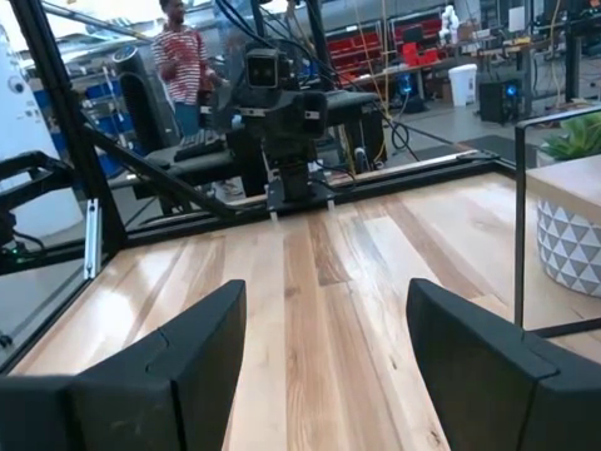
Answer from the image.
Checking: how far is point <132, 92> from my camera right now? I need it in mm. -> 2056 millimeters
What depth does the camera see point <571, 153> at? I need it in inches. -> 14.5 inches
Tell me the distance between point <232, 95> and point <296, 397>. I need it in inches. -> 16.1 inches
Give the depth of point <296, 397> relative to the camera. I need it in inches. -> 12.6 inches
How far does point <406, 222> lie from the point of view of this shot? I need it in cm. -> 58.5 centimeters
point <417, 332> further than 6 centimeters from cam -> yes
